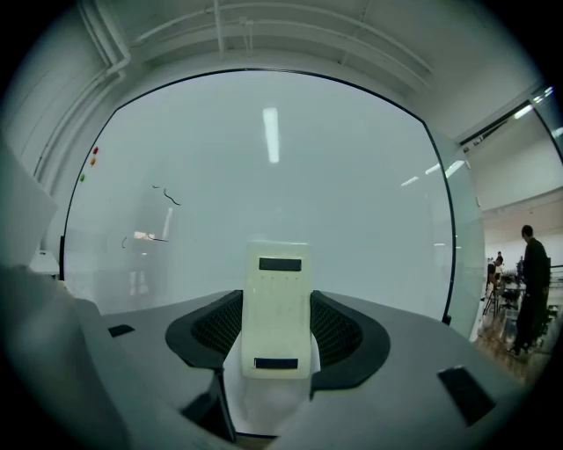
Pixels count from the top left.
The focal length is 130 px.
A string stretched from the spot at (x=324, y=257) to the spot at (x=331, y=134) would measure 19.9 centimeters.
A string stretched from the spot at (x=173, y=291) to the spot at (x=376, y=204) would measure 31.1 centimeters.
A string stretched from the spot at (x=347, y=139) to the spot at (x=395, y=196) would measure 12.6 centimeters.
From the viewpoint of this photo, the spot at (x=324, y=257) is 15.5 centimeters away.
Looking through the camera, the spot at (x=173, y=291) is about 13.7 centimeters away.
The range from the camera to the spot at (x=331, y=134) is 18.8 centimeters.
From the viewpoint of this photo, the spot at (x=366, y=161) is 18.3 centimeters away.
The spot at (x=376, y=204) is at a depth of 17.1 centimeters.
